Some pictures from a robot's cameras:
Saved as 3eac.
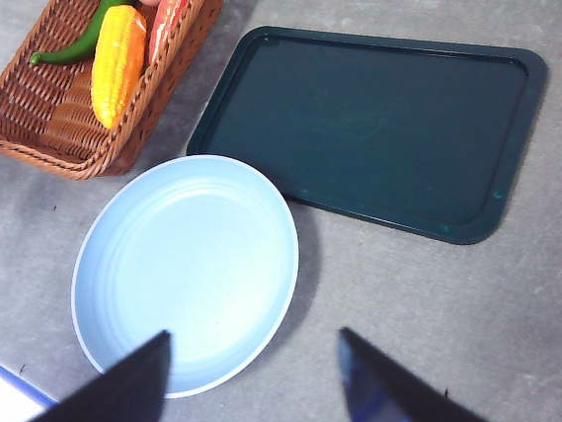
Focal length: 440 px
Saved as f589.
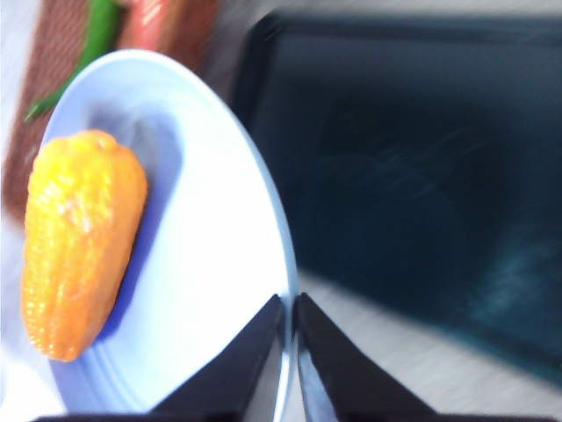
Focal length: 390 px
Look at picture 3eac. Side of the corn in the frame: left.
